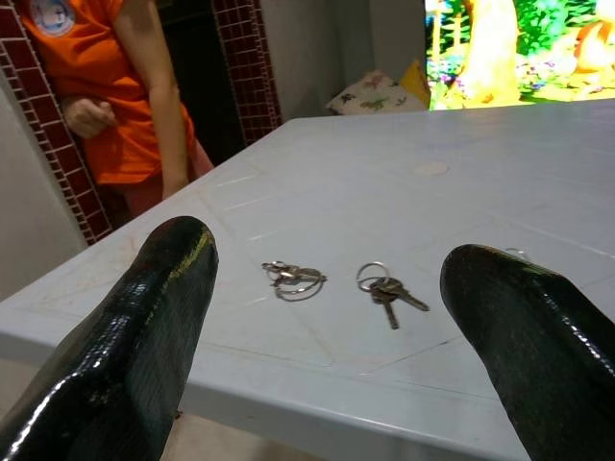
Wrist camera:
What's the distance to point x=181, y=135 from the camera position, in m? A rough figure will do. 0.87 metres
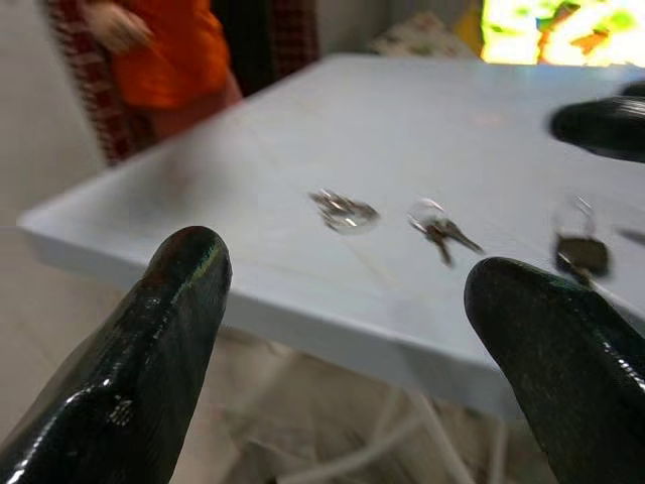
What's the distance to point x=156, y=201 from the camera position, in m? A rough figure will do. 0.42 metres
